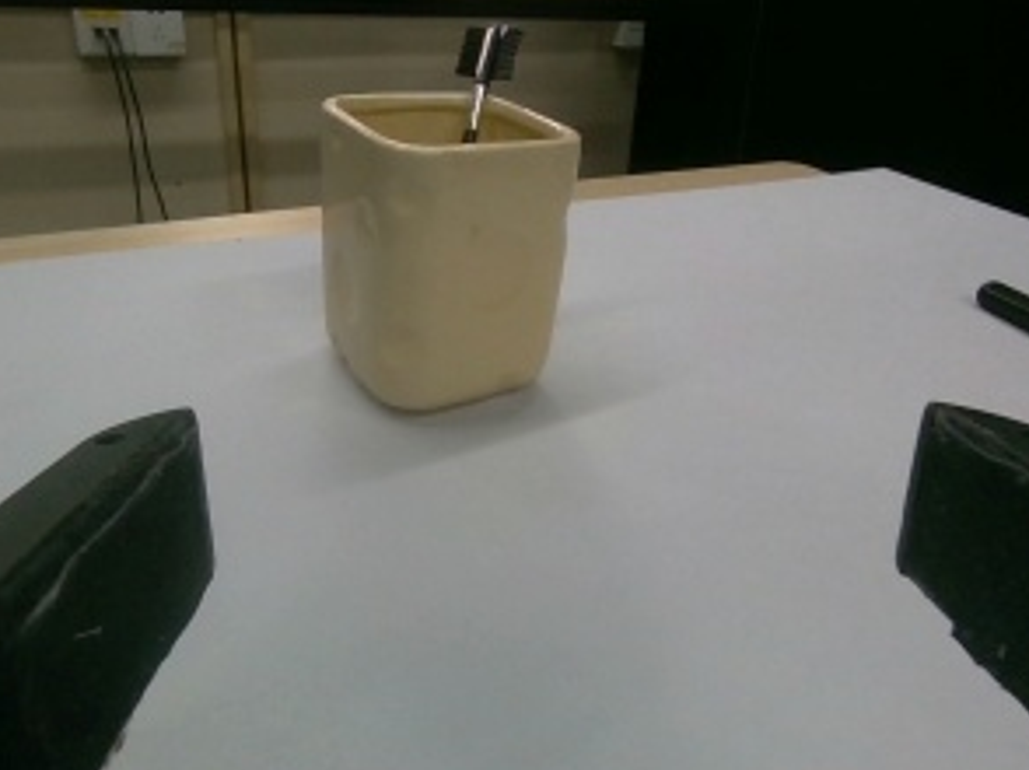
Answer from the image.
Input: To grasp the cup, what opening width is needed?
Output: around 96 mm
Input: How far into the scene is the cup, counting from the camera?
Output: around 267 mm
